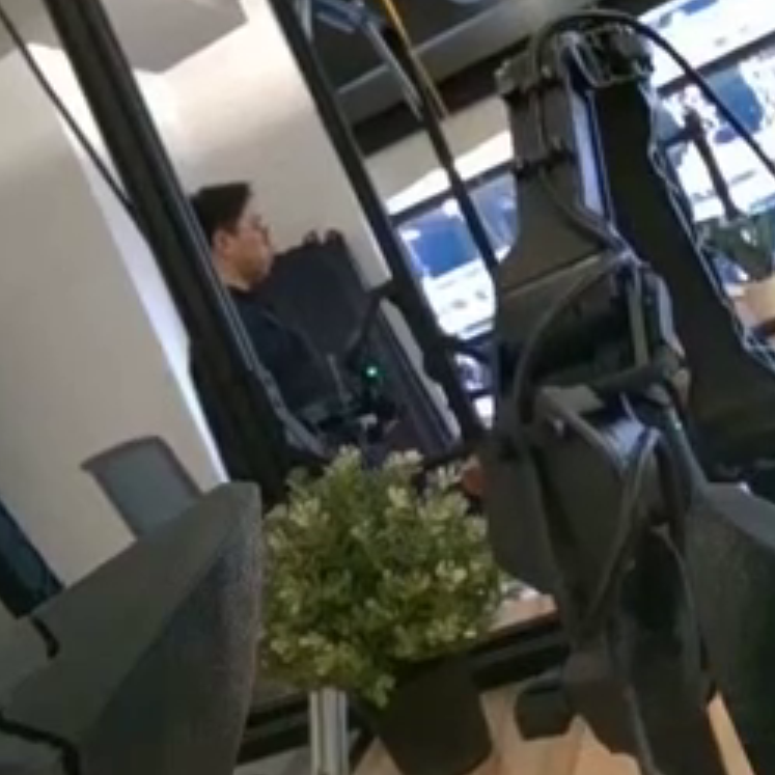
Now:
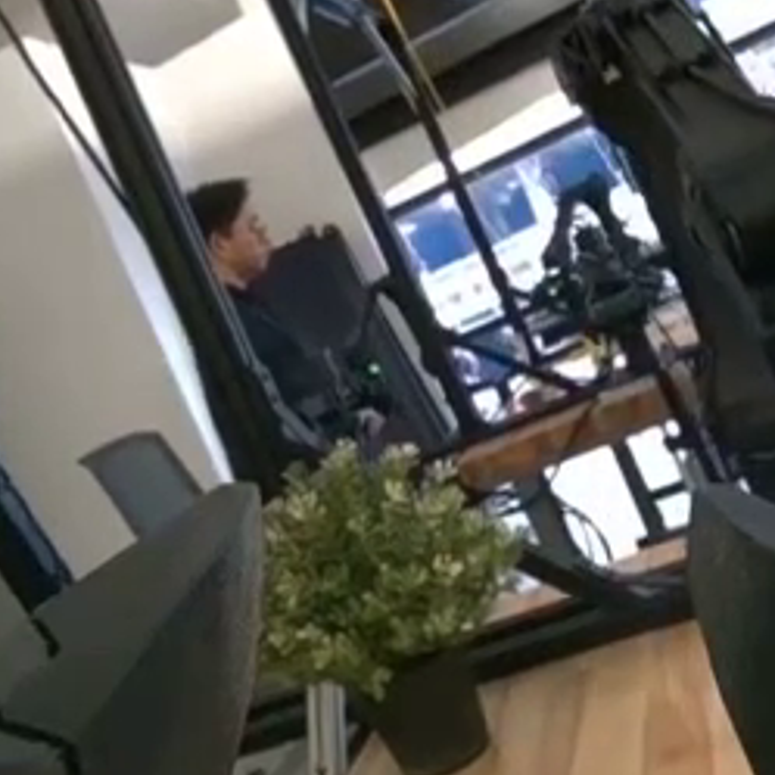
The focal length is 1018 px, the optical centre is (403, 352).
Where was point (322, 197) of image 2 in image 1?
[325, 202]
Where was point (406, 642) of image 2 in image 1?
[409, 650]
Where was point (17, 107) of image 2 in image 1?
[22, 112]
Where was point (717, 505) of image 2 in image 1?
on the gripper
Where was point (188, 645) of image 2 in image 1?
on the gripper
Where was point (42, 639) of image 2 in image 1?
on the gripper
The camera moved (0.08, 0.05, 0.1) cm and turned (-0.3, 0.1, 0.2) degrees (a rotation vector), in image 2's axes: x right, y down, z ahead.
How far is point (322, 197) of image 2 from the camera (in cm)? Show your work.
Match in image 1: (325, 202)
Lens distortion: small
Corrected for the turn = (325, 202) rotated by (0.3, -0.1, -0.2) degrees = (323, 197)
Disparity in x = 323 − 322 = 1 px, too small to triangulate
Depth by eye ≈ 414.3 cm
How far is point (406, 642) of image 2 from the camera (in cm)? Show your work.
Match in image 1: (409, 650)
Lens distortion: small
Corrected for the turn = (409, 650) rotated by (0.3, -0.1, -0.2) degrees = (408, 644)
Disparity in x = 408 − 406 = 2 px, too small to triangulate
Depth by eye ≈ 61.4 cm
